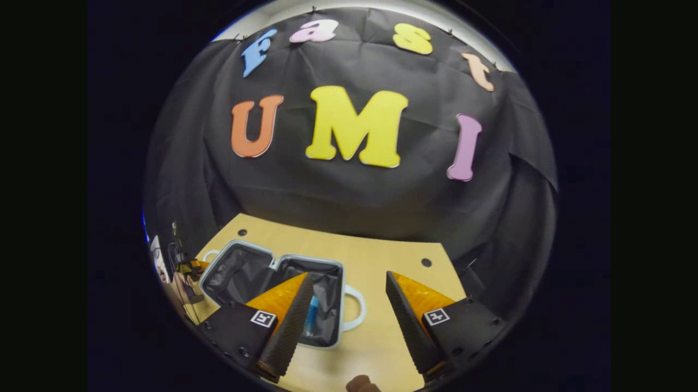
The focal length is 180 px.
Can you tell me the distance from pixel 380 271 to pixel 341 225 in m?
0.30

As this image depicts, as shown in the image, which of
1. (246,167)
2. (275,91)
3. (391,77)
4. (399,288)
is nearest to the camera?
(399,288)

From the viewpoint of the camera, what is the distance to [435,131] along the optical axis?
552 mm

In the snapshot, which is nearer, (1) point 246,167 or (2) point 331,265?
(2) point 331,265

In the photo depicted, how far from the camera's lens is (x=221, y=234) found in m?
0.65

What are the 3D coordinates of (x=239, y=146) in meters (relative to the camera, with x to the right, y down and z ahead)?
(-0.592, -0.319, 0.734)

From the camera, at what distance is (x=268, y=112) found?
2.098ft

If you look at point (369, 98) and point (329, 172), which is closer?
point (369, 98)

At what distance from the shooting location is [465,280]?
88.2cm

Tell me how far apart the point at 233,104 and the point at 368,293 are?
1191 mm

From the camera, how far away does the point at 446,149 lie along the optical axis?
567 mm

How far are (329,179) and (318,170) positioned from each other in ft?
0.21

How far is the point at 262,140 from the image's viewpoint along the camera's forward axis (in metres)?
0.70

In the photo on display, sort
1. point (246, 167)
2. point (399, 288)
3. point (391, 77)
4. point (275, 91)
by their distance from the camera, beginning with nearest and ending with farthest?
1. point (399, 288)
2. point (391, 77)
3. point (275, 91)
4. point (246, 167)

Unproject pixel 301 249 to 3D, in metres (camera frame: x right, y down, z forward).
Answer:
(-0.204, 0.243, 0.669)

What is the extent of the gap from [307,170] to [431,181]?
0.52 meters

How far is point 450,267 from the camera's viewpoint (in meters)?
0.61

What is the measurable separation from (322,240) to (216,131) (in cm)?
95.1

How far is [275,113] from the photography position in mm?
635

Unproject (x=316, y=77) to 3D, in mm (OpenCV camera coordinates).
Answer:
(-142, -575, 532)

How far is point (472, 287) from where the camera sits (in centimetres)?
79.9

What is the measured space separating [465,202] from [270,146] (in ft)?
3.17

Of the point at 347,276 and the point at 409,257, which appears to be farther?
the point at 409,257
